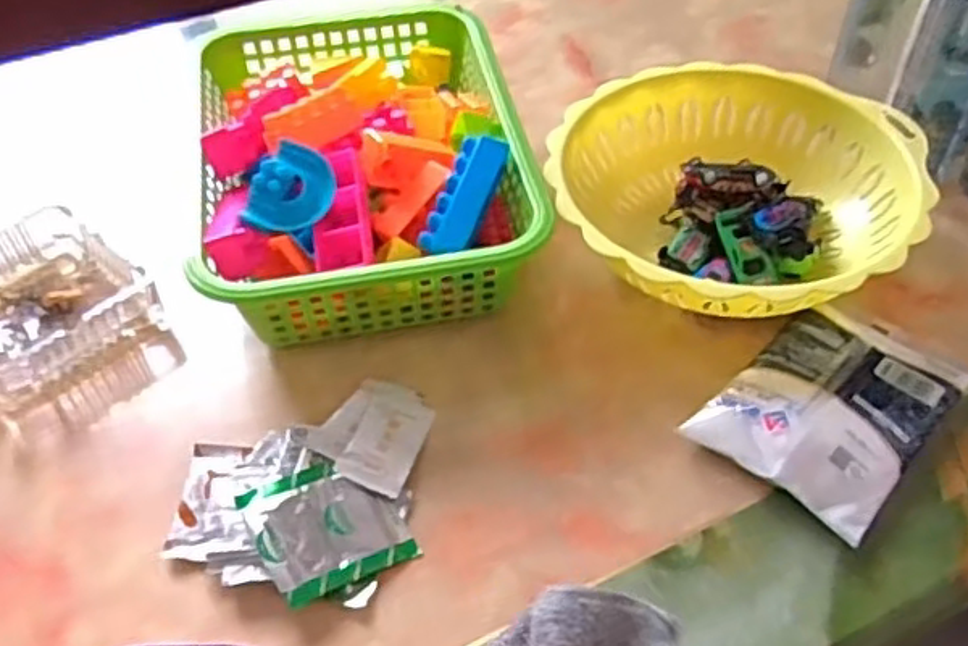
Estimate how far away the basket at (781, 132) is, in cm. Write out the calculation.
Edges: (550, 189), (937, 189)
Physical size ≈ 26.9 cm
Size in pixels = 937 − 550 = 387 px
Focal length ≈ 910 px
Distance = focal length × physical size / size in pixels = 910 × 26.9 / 387 = 63.3 cm
